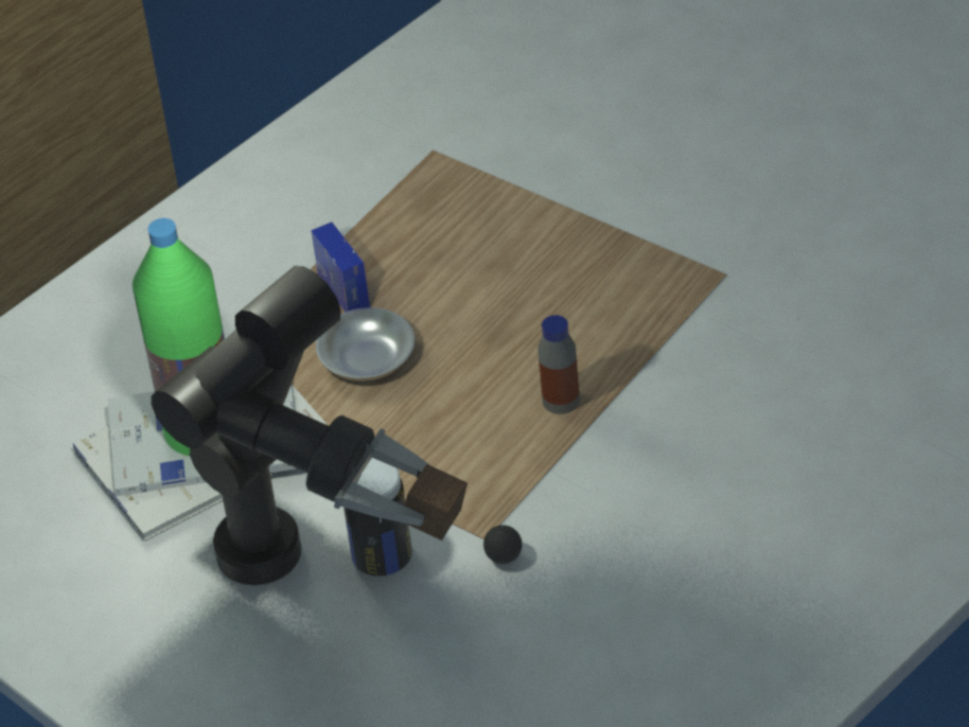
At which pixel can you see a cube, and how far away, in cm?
(436, 500), 310.2 cm

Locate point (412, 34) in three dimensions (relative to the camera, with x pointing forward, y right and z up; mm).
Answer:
(4083, -94, 426)

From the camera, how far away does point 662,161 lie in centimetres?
387.4

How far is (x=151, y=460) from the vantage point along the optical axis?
3.546 meters

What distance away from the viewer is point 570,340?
3.522m

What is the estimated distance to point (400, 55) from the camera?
4055 millimetres

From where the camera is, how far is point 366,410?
3609mm

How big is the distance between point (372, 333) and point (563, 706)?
1.967 ft

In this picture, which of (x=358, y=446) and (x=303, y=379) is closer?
(x=358, y=446)

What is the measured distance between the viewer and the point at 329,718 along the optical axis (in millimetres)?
3300

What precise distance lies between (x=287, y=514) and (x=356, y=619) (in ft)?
0.495

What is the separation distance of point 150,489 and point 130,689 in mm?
272

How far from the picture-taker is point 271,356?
309.2 centimetres

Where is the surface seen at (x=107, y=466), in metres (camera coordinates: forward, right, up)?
(3.561, -0.426, -0.116)

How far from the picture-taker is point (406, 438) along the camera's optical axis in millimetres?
3573

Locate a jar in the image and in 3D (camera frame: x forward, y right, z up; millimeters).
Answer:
[376,535], at (3378, -116, -184)

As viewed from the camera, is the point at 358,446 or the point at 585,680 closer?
the point at 358,446

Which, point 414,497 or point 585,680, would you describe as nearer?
point 414,497

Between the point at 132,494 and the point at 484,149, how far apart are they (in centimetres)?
68.9
